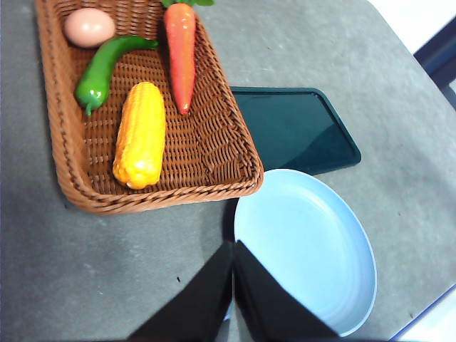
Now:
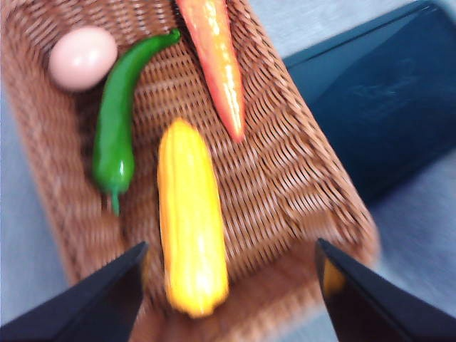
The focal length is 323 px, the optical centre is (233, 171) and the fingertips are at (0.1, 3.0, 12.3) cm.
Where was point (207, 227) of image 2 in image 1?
[155, 133]
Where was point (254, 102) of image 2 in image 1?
[200, 93]
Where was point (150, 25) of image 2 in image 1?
[138, 32]
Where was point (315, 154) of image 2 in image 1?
[234, 123]
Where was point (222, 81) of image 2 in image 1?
[182, 72]
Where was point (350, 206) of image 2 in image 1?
[251, 154]
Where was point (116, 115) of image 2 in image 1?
[104, 62]
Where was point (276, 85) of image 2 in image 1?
[217, 82]
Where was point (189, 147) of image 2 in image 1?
[153, 92]
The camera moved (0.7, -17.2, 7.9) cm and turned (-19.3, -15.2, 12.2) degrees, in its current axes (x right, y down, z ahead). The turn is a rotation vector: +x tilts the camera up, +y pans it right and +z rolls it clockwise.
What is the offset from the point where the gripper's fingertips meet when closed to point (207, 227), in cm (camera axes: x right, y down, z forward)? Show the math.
In image 1: (155, 133)
Lens distortion: small
Corrected for the turn = (155, 133) rotated by (19.3, 15.2, -12.2) degrees = (220, 27)
Disparity in y = 27 − 227 = -200 px
Pixels from centre = 27 − 171 = -144 px
Depth = (focal length × move down − pixels from centre × move ahead) / disparity = (323 × (-17.2) − (-144) × 7.9) / (-200) = (-5555.6 − (-1137.6)) / (-200) = -4418 / (-200) = 22.1 cm
Right of the camera = (x − centre x) × depth / focal length = (207 − 233) × 22.1 / 323 = -1.8 cm
Down from the camera = (y − centre y) × depth / focal length = (227 − 171) × 22.1 / 323 = 3.8 cm
From the fingertips = (right, down, depth) − fingertips = (-1.8, 3.8, 22.1) − (0.1, 3.0, 12.3) = (-1.9, 0.8, 9.8) cm
Would the fingertips close on that exact spot? no
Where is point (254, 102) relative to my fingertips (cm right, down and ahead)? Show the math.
In image 1: (200, 93)
Lens distortion: small
Corrected for the turn = (200, 93) rotated by (19.3, 15.2, -12.2) degrees = (257, -37)
Disparity in y = -37 − 102 = -139 px
Pixels from centre = -37 − 171 = -208 px
Depth = (focal length × move down − pixels from centre × move ahead) / disparity = (323 × (-17.2) − (-208) × 7.9) / (-139) = (-5555.6 − (-1643.2)) / (-139) = -3912.4 / (-139) = 28.1 cm
Right of the camera = (x − centre x) × depth / focal length = (254 − 233) × 28.1 / 323 = 1.8 cm
Down from the camera = (y − centre y) × depth / focal length = (102 − 171) × 28.1 / 323 = -6.0 cm
From the fingertips = (right, down, depth) − fingertips = (1.8, -6.0, 28.1) − (0.1, 3.0, 12.3) = (1.7, -9.0, 15.8) cm
Would the fingertips close on that exact spot? no
